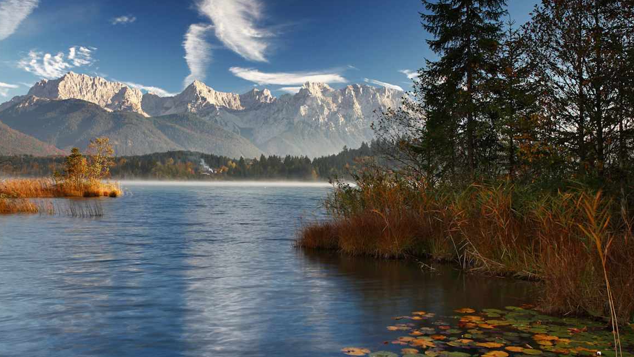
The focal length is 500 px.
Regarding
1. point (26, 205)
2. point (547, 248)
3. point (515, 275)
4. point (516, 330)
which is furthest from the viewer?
point (26, 205)

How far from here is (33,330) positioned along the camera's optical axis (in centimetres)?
787

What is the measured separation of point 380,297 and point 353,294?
24.3 inches

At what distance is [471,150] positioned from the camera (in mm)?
25142

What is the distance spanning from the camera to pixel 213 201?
54.5 m

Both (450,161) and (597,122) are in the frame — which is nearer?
(597,122)

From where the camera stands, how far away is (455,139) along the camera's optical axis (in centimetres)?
2564

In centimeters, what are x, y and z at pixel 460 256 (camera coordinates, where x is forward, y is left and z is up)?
(1468, -403, -221)

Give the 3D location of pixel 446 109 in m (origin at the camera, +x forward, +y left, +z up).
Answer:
(26.38, -6.53, 3.49)

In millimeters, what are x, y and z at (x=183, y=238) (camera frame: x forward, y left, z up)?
(22613, 6135, -2747)

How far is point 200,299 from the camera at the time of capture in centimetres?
1066

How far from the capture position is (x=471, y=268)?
532 inches

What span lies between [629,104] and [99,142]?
5405 centimetres

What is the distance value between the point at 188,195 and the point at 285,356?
6671cm

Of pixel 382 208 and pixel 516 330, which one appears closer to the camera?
pixel 516 330

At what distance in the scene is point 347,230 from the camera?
55.3 feet

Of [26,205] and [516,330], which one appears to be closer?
[516,330]

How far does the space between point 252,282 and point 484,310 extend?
18.5 ft

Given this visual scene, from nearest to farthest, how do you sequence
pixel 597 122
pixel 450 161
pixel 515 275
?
pixel 515 275
pixel 597 122
pixel 450 161

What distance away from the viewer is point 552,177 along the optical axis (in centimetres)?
1625

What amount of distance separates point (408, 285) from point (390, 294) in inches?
43.0

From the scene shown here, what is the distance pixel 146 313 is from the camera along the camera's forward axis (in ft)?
30.4

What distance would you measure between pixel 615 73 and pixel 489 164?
34.9 feet
